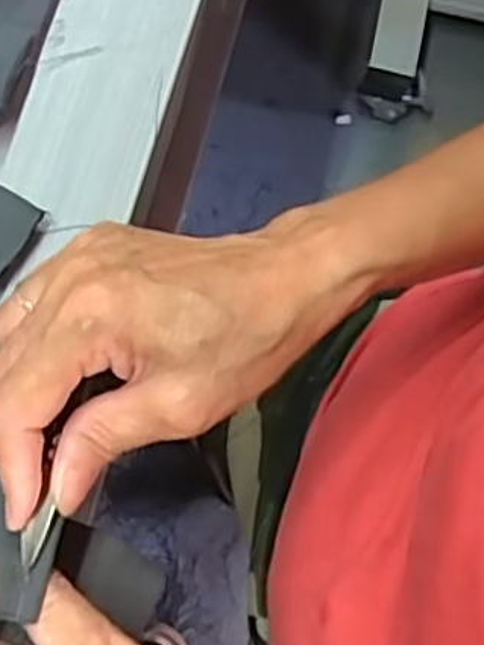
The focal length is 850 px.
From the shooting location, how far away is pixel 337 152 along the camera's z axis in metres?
1.251

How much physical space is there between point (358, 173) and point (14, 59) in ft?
3.074

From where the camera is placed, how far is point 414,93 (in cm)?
117.7

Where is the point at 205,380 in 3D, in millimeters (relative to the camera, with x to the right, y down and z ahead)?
(-12, 18, 269)

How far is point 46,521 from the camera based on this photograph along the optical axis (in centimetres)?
27.6

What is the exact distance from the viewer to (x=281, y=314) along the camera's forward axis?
0.915 ft

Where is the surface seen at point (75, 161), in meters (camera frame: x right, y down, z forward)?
(-0.080, -0.077, 0.395)

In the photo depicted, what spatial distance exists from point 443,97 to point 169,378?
114.0 centimetres

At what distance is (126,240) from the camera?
11.42 inches

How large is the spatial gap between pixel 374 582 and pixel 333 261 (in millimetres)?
123

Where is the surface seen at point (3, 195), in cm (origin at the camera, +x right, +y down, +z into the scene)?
(-10.9, -5.8, 37.6)

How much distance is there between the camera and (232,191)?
3.891 feet

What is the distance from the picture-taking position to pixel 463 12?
1.207 meters

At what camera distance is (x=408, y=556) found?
1.039 feet

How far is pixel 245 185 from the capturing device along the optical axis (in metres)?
1.197
